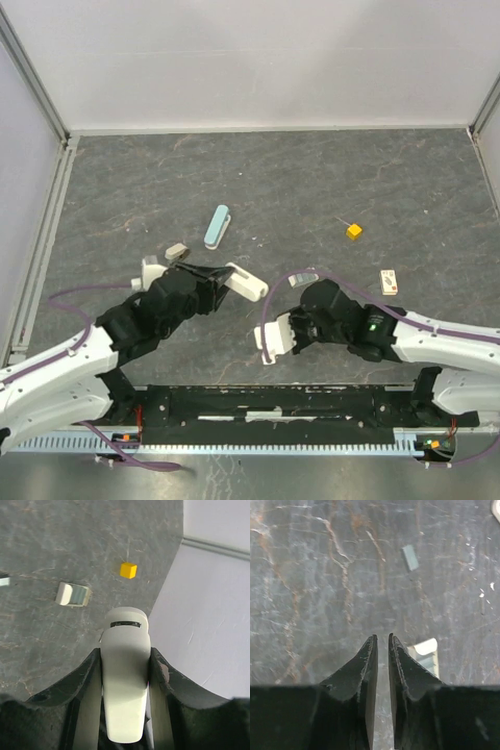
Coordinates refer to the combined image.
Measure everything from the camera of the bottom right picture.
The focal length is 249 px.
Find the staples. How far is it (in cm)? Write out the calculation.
Position in the image: (410, 557)
Opposite edges: (406, 546), (414, 569)
Size in the image = sqrt((414 - 406)^2 + (569 - 546)^2) = 24 px
Real size ≈ 2.5 cm
Distance from the camera = focal length * real size / size in the image = 249 * 2.5 / 24 = 25.9 cm
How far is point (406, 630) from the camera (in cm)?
26.9
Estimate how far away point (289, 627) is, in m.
0.202
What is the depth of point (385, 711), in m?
0.268
